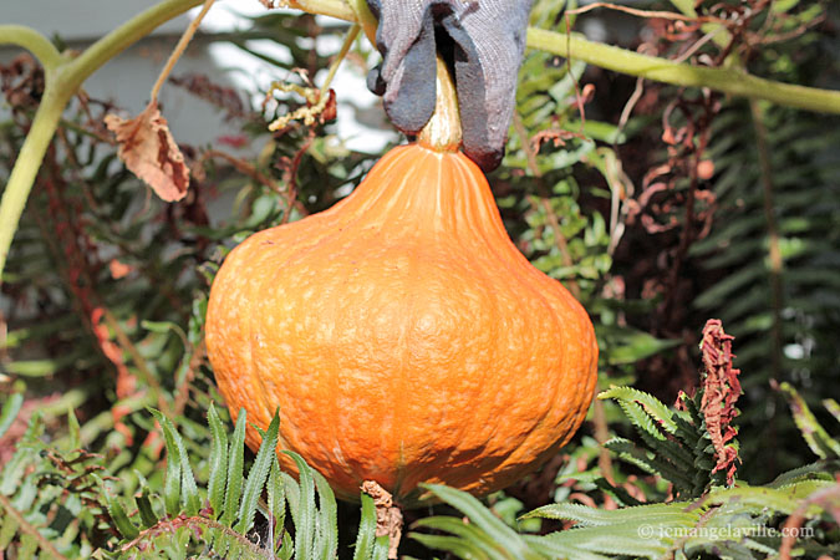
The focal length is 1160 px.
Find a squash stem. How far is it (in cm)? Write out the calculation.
Location: (443, 116)
Edges: (439, 56), (441, 151)
Span in pixels = √((441 − 439)² + (151 − 56)²) = 95 px
Actual span ≈ 5.0 cm
Depth = focal length × actual span ÷ span in pixels = 1160 × 5.0 ÷ 95 = 61.1 cm
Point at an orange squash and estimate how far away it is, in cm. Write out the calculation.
Location: (405, 334)
Edges: (214, 281), (591, 390)
Span in pixels = √((591 − 214)² + (390 − 281)²) = 392 px
Actual span ≈ 18.8 cm
Depth = focal length × actual span ÷ span in pixels = 1160 × 18.8 ÷ 392 = 55.6 cm
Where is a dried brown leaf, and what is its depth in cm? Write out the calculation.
Location: (719, 395)
Edges: (714, 319), (727, 483)
Span in pixels = √((727 − 714)² + (483 − 319)²) = 165 px
Actual span ≈ 7.4 cm
Depth = focal length × actual span ÷ span in pixels = 1160 × 7.4 ÷ 165 = 52.0 cm
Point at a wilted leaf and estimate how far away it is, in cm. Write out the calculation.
Location: (152, 152)
Edges: (115, 115), (182, 197)
Span in pixels = √((182 − 115)² + (197 − 115)²) = 106 px
Actual span ≈ 6.2 cm
Depth = focal length × actual span ÷ span in pixels = 1160 × 6.2 ÷ 106 = 67.8 cm
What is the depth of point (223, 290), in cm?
58.8
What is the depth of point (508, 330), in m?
0.552
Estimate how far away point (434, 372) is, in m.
0.535
